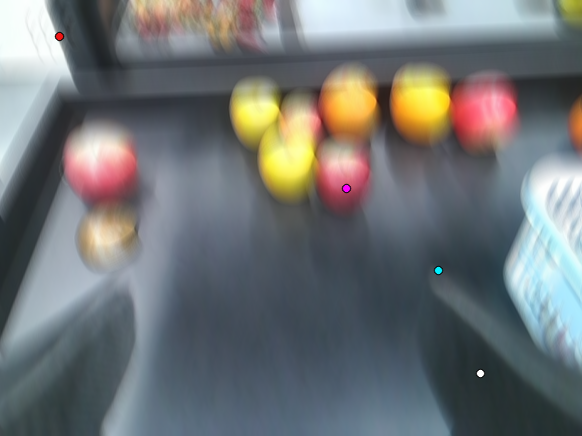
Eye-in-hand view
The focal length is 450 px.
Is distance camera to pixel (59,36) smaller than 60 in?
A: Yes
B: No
A

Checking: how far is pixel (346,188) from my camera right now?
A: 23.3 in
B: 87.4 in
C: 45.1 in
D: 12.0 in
A

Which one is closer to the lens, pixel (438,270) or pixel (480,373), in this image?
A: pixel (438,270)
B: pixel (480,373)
B

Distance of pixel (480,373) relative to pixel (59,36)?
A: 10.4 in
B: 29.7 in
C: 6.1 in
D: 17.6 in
B

